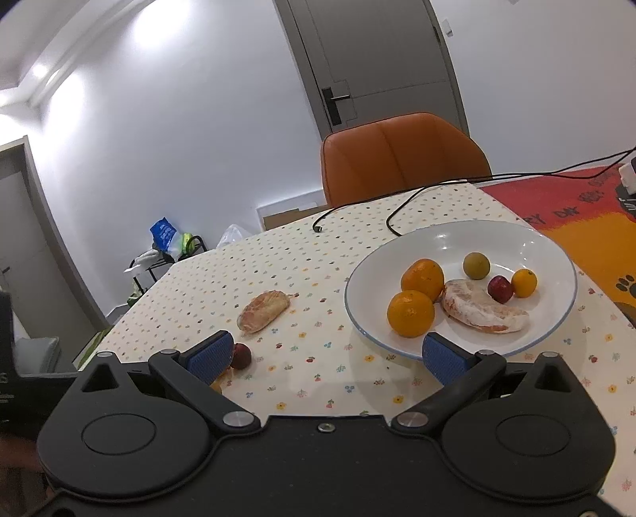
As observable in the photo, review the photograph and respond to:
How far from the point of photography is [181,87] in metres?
1.495

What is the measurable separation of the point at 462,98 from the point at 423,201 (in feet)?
4.673

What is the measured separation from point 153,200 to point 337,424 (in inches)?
88.19

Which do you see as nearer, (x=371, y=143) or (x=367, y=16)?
(x=371, y=143)

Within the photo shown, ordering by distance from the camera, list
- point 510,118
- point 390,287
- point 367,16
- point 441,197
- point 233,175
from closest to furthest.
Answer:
point 390,287 < point 441,197 < point 510,118 < point 367,16 < point 233,175

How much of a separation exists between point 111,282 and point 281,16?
2.521m

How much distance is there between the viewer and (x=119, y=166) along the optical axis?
1.731m

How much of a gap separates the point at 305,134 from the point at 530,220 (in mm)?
1533

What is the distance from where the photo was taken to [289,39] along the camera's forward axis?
4.483ft

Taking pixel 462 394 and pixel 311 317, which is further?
pixel 311 317

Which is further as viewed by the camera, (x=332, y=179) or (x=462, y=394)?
(x=332, y=179)

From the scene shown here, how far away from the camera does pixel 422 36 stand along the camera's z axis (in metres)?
1.304

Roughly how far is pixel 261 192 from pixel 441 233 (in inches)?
64.79

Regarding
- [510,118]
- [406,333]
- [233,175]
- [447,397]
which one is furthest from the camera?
[233,175]

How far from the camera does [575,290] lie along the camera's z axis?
0.160 m

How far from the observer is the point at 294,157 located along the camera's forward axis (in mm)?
1711

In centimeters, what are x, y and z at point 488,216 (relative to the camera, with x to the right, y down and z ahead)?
(23.9, -6.8, 39.0)

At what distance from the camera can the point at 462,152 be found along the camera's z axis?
2.307 feet

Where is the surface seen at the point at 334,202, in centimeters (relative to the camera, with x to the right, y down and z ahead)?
(1.7, -13.2, 63.6)

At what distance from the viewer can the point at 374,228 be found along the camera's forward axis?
1.551 feet

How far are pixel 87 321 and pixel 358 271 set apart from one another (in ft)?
9.746

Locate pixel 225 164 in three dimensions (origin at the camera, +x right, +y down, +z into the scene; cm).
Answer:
(-64.1, -62.5, 173.7)

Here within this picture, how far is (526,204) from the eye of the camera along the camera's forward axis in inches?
15.54
